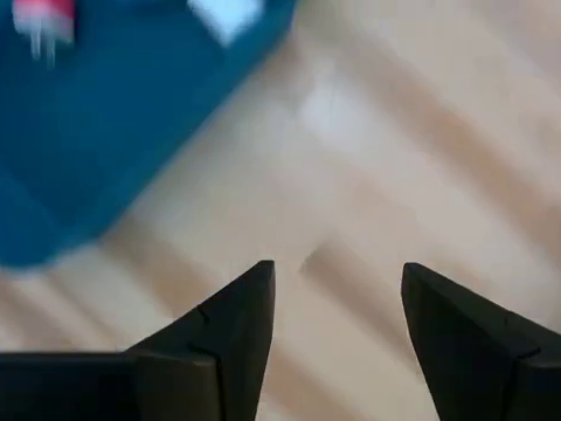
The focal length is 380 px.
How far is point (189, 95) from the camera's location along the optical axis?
29.0 cm

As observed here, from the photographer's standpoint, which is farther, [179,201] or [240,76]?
[179,201]

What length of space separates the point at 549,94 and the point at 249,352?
31.7 cm

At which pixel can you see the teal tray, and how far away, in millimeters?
(60, 140), 294 millimeters

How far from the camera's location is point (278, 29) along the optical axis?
259 mm

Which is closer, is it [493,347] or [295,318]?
[493,347]

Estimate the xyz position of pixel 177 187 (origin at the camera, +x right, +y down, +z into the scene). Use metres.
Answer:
(-0.077, -0.017, 0.291)

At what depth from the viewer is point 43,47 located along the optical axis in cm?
28.9

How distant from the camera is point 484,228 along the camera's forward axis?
279mm

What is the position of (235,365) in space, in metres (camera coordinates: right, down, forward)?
(-0.008, 0.028, 0.068)

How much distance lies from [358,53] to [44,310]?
305 millimetres

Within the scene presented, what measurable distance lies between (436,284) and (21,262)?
229 mm

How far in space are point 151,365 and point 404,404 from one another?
0.29m

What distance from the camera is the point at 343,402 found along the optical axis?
282mm

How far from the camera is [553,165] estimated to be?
0.28 metres

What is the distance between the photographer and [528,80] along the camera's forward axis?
0.916 feet

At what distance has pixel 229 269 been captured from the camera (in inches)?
11.32

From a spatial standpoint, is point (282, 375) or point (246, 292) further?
point (282, 375)
